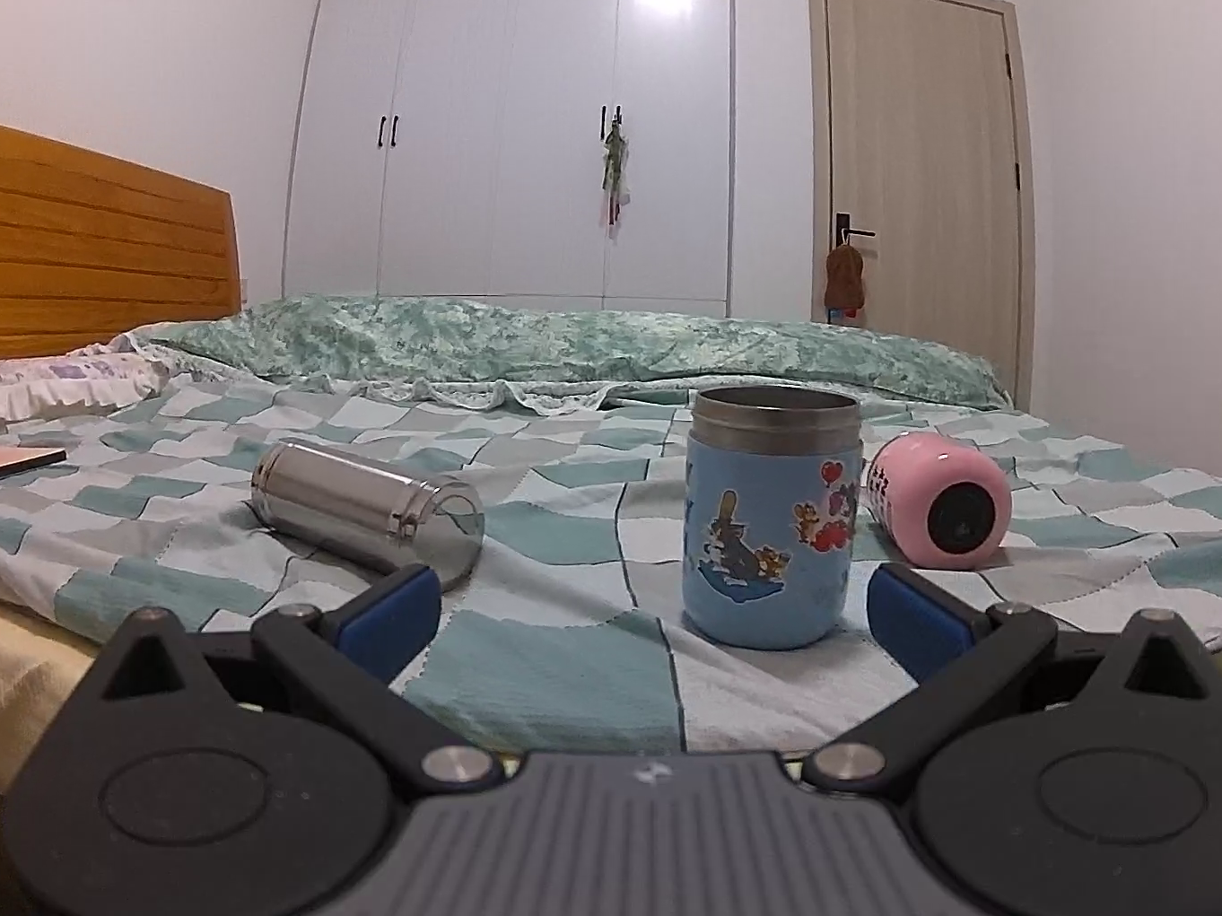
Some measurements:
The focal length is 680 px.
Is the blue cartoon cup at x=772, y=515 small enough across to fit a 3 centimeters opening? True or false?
False.
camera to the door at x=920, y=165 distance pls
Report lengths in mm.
2351 millimeters.
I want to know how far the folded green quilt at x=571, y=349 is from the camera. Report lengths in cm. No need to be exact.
125 centimeters.
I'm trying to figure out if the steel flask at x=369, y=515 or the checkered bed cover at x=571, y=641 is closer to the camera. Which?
The checkered bed cover.
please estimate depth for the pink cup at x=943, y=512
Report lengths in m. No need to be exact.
0.39 meters.
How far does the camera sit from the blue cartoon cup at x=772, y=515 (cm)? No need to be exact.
28 centimeters.
